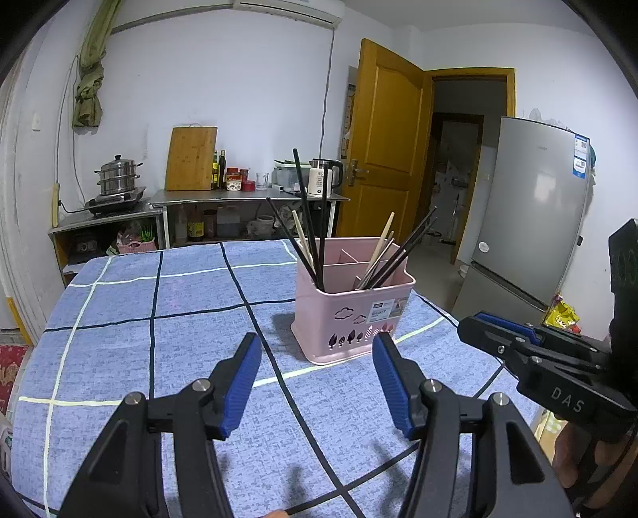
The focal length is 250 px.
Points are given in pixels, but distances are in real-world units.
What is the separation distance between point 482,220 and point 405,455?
119.99 inches

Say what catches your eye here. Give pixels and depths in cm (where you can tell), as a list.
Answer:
- yellow door (386, 167): 167.4 cm
- blue checked tablecloth (159, 358): 26.7 cm
- steel counter (247, 195): 132.3 cm
- pink utensil basket (351, 318): 29.7 cm
- grey fridge (530, 210)

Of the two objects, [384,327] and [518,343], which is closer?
[518,343]

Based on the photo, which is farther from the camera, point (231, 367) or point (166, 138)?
point (166, 138)

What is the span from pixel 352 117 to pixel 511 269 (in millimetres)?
1331

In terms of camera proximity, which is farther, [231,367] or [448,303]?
[448,303]

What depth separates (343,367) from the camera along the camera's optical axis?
1.010 feet

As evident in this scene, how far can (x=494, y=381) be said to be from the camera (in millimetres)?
281

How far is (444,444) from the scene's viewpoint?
49 millimetres

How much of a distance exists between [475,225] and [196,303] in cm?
311.3

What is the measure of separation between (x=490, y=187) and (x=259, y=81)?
8.591ft

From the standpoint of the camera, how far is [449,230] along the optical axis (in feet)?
11.918

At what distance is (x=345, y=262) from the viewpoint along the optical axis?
0.353m

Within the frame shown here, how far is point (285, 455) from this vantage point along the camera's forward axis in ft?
0.624

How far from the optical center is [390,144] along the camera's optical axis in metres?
1.590

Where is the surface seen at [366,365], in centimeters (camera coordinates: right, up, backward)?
(6.9, -12.5, -31.5)

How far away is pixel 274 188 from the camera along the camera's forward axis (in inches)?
64.91

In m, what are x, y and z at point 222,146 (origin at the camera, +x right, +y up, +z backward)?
(-0.630, 0.869, -1.422)
